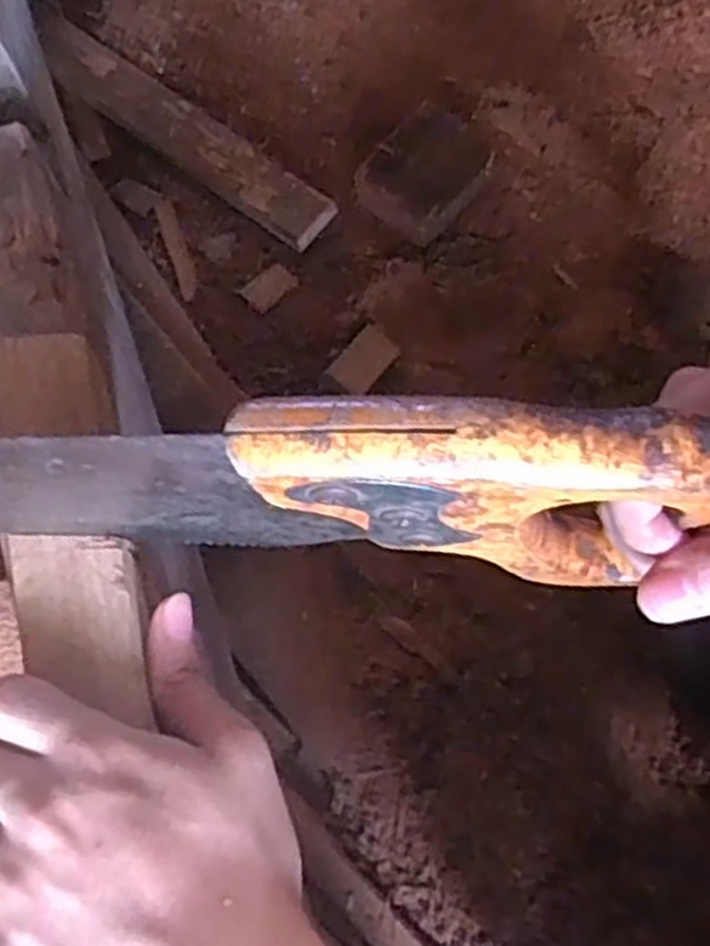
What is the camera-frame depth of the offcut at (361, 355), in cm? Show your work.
Edge pixels: (384, 333), (333, 392)
Actual span across the view ≈ 6.9 cm
Apparent span = sqrt((384 - 333)^2 + (392 - 333)^2) = 78 px
Focal length ≈ 890 px
Depth = focal length * actual span / apparent span = 890 * 6.9 / 78 = 78.7 cm
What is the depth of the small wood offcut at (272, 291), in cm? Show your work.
Edge pixels: (249, 306), (290, 270)
Actual span across the view ≈ 5.1 cm
Apparent span = sqrt((290 - 249)^2 + (306 - 270)^2) = 55 px
Depth = focal length * actual span / apparent span = 890 * 5.1 / 55 = 82.5 cm
